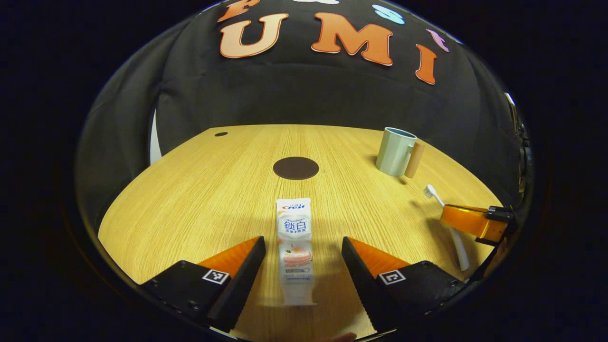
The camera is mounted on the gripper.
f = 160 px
The point at (260, 120) lies at a distance from the wooden desktop located at (199, 199) of about 54 centimetres.
The coaster located at (295, 167) lies at a distance from the point at (335, 177) of about 9 centimetres.
The point at (240, 65) lies at a distance from the point at (432, 160) of about 90 centimetres.
The point at (259, 163) lies at a distance from the point at (181, 124) of about 52 centimetres.
